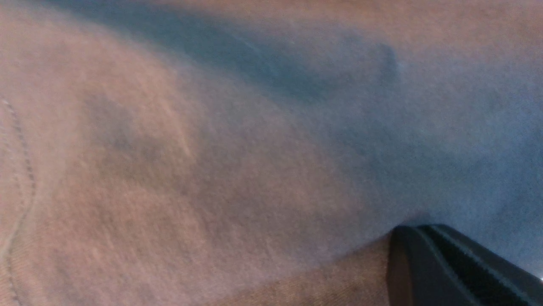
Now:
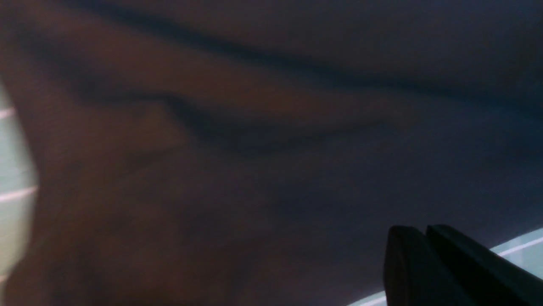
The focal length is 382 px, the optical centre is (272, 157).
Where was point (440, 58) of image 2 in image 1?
out of view
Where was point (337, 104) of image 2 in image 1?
out of view
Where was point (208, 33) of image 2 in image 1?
out of view
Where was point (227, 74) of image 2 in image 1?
out of view
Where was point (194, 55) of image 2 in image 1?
out of view
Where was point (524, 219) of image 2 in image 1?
out of view
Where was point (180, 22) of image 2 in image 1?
out of view
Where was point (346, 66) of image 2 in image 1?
out of view
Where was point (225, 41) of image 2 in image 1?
out of view
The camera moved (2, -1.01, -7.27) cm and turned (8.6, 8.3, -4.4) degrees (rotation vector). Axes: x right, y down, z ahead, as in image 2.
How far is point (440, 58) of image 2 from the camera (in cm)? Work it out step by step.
In image 1: out of view, so can't triangulate
Depth ≈ 24.4 cm
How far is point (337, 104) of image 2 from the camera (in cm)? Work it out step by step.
In image 1: out of view, so can't triangulate
Depth ≈ 22.5 cm
